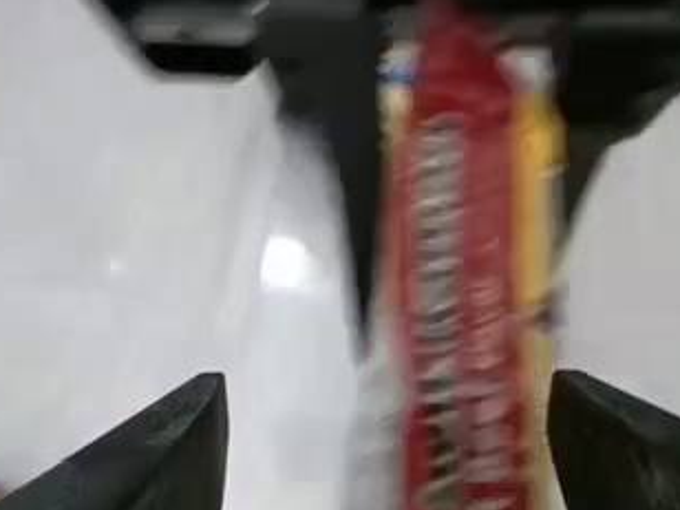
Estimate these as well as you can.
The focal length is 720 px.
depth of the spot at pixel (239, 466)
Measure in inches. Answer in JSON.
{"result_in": 12.1}
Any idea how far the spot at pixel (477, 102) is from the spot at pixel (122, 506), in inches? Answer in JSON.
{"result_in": 3.6}
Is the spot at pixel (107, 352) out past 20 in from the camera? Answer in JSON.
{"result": false}
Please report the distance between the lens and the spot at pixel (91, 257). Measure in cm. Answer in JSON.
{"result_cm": 36.7}
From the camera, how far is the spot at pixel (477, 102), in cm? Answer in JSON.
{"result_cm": 12.8}
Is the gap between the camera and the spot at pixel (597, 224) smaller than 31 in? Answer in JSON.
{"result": true}
